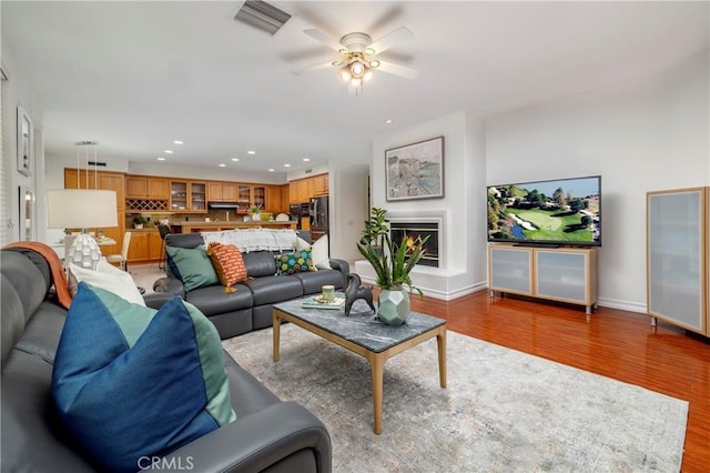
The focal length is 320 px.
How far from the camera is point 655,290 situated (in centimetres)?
304

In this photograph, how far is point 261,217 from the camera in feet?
27.8

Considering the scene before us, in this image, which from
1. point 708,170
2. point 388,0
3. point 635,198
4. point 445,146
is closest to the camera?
point 388,0

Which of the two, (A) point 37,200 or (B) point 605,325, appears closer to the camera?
(B) point 605,325

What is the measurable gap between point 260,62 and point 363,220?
5375 millimetres

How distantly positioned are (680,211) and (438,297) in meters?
2.55

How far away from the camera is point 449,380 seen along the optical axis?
2148 millimetres

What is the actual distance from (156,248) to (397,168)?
614cm

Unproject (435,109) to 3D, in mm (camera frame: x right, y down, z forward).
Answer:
(1080, -1706, 4266)

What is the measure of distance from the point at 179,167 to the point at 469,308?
25.0 ft

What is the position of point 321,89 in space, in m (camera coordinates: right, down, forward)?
(-0.37, -1.62, 3.50)

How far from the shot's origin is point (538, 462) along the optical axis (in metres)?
1.43

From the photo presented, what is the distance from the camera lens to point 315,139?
5.68 meters

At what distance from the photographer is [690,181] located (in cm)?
316

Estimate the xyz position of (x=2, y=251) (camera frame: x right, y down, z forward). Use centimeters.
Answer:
(-138, 6, 125)

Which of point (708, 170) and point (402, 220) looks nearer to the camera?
point (708, 170)

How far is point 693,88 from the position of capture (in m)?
3.08

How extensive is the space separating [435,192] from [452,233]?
26.2 inches

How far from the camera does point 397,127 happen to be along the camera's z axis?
5070 millimetres

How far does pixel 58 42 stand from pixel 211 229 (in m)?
5.67

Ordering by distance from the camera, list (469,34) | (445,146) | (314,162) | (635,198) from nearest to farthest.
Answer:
(469,34) < (635,198) < (445,146) < (314,162)

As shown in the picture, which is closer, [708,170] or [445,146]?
[708,170]

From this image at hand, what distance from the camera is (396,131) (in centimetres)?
528
